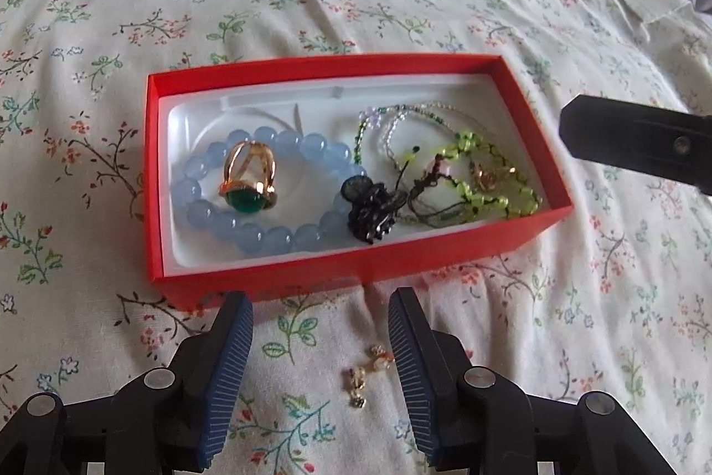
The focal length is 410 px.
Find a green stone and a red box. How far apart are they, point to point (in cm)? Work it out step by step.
Green stone: at (244, 202), depth ~ 15.4 cm
Red box: at (318, 271), depth ~ 15.0 cm
Difference across the image ~ 3.8 cm
Depth difference = 15.4 - 15.0 = 0.4 cm
Distance = sqrt(difference across the image**2 + depth difference**2) = sqrt(3.8**2 + 0.4**2) = 3.8 cm
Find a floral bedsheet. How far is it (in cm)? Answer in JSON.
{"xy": [23, 34], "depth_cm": 23.0}
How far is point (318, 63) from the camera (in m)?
0.179
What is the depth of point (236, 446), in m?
0.145
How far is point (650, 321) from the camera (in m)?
0.202
